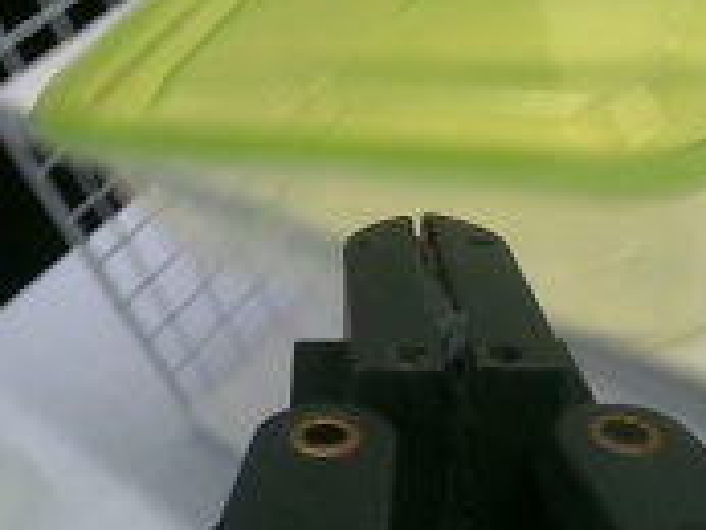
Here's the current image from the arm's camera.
**Question:** Estimate, in the real 3D scene, the distance from the spot at (267, 307) to the spot at (210, 491). Answer in centimetres.
**Answer:** The real-world distance between the spot at (267, 307) and the spot at (210, 491) is approximately 11.8 centimeters.

**Question:** Okay, the spot at (671, 503) versus the spot at (197, 271): which one's closer to the camera?
**Answer:** When the spot at (671, 503) and the spot at (197, 271) are compared by distance to the camera, the closer is the spot at (671, 503).

**Question:** Depth estimate for the spot at (210, 491), please. Answer in centimetres.
**Answer:** In camera coordinates, the spot at (210, 491) has a depth of 42.3 centimeters.

**Question:** Which lies at the greater depth: the spot at (267, 307) or the spot at (548, 352)?
**Answer:** Ranking the spot at (267, 307) and the spot at (548, 352) by depth, the farther comes out as the spot at (267, 307).

**Question:** Can you measure the spot at (434, 283) to the spot at (548, 352)? Answer in centimetres.
**Answer:** Measured point to point, the spot at (434, 283) and the spot at (548, 352) are 1.9 centimeters apart.

**Question:** Quick one: depth of the spot at (593, 523)? Answer in centimetres.
**Answer:** The spot at (593, 523) lies at roughly 6.4 centimeters from the camera.

**Question:** What distance is the spot at (434, 283) from the camera at? Answer in centimetres.
**Answer:** From the lens, the spot at (434, 283) is about 9.7 centimeters away.

